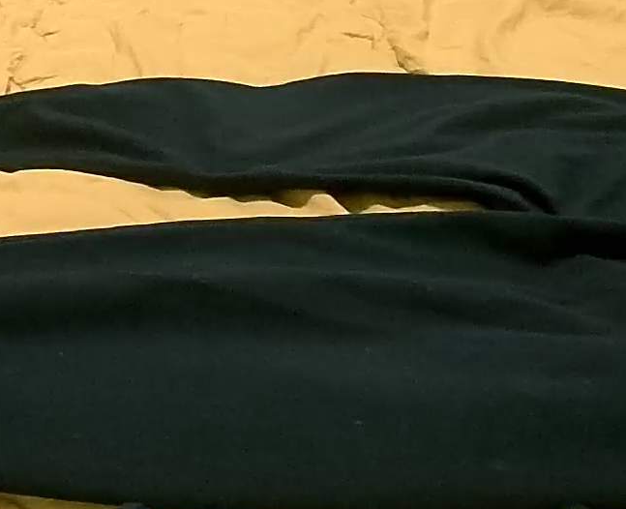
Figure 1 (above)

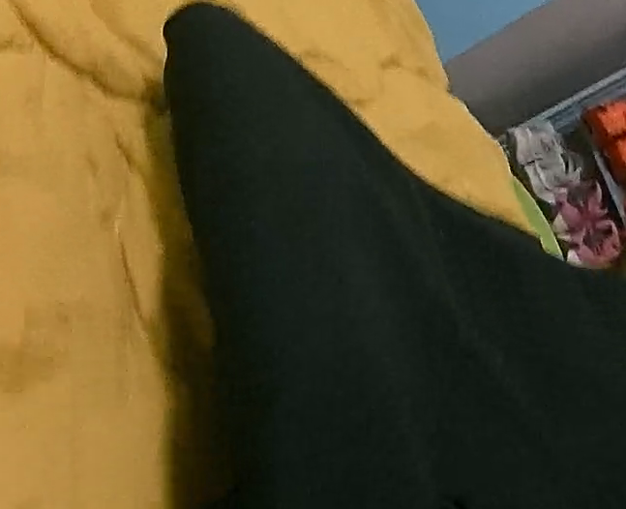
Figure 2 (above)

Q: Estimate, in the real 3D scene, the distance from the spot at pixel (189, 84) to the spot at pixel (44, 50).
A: 0.041 m
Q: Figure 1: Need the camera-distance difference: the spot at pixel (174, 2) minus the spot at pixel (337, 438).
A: 0.458 m
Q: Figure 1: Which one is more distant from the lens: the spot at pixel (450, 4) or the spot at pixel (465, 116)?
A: the spot at pixel (450, 4)
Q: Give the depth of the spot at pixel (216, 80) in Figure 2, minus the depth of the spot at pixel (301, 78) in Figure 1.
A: -0.386 m
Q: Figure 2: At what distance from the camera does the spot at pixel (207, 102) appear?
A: 0.181 m
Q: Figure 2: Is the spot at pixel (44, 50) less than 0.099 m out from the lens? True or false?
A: false
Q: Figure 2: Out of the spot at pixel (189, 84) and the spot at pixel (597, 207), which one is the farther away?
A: the spot at pixel (597, 207)
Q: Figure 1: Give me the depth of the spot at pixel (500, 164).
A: 0.447 m
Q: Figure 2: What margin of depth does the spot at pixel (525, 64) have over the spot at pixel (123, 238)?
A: 1.364 m
